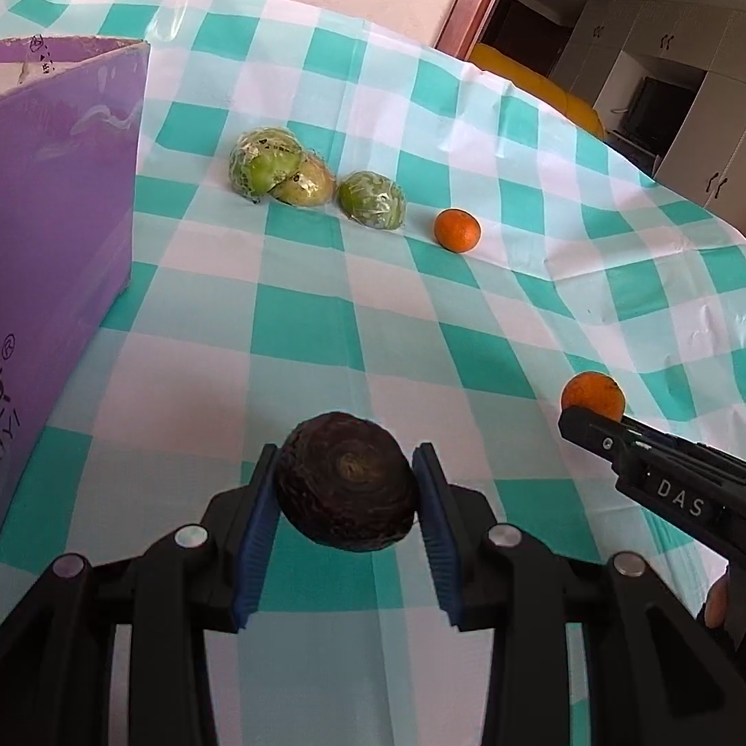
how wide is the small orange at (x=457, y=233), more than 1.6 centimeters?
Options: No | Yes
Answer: Yes
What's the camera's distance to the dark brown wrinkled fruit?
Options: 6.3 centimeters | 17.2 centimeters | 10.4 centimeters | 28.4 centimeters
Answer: 10.4 centimeters
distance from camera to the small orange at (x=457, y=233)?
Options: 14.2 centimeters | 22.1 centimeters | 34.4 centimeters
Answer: 34.4 centimeters
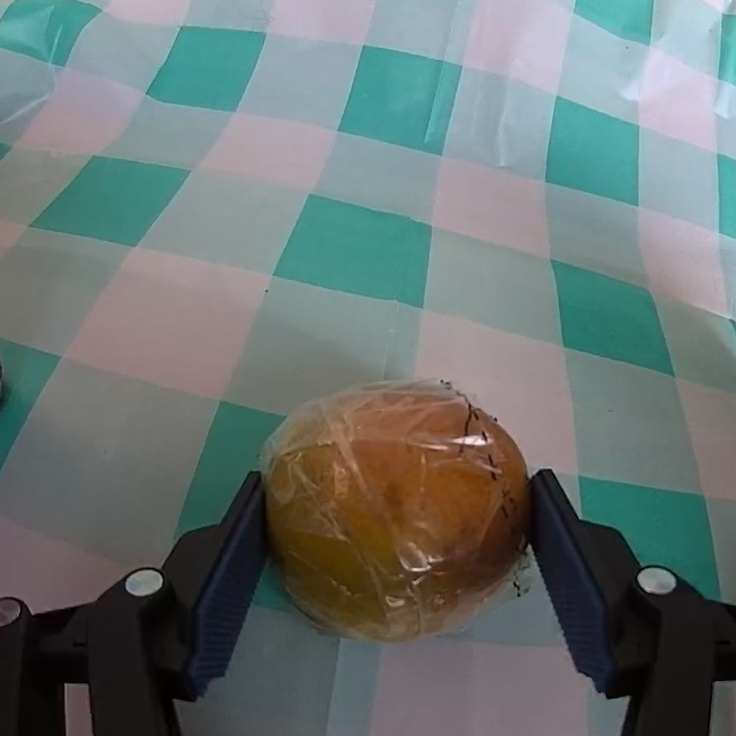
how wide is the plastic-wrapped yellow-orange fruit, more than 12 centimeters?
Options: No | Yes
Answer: No
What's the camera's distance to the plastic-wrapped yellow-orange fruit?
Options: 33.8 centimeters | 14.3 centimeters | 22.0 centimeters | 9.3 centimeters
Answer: 9.3 centimeters
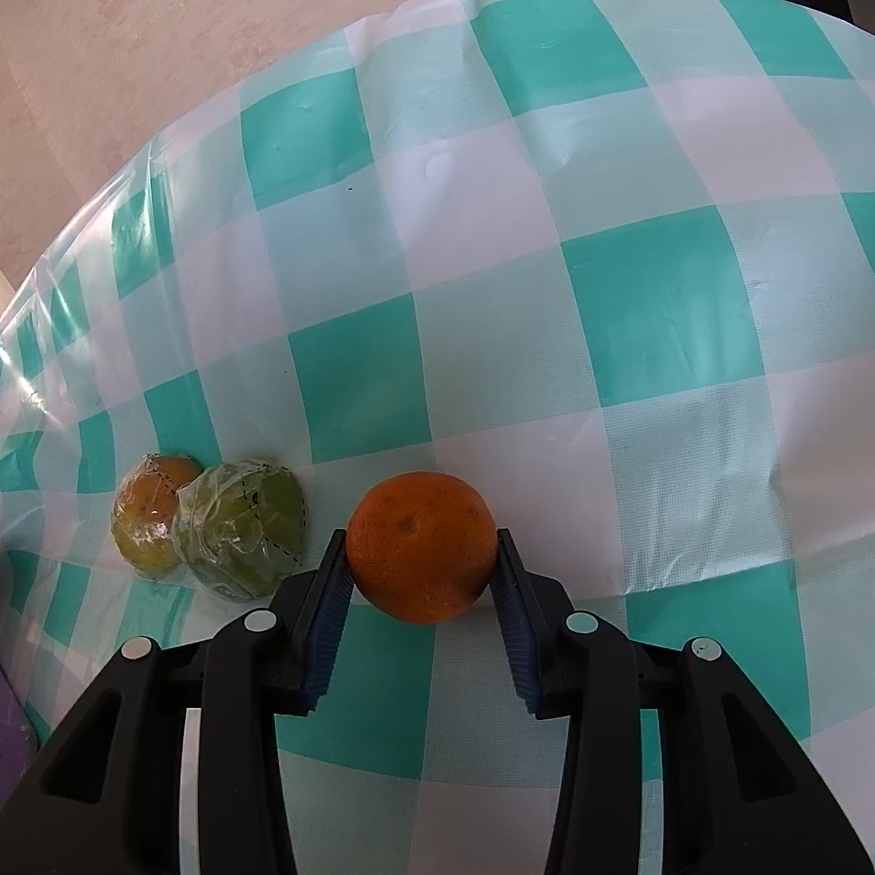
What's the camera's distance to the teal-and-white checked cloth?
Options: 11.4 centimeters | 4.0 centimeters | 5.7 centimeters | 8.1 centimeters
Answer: 11.4 centimeters
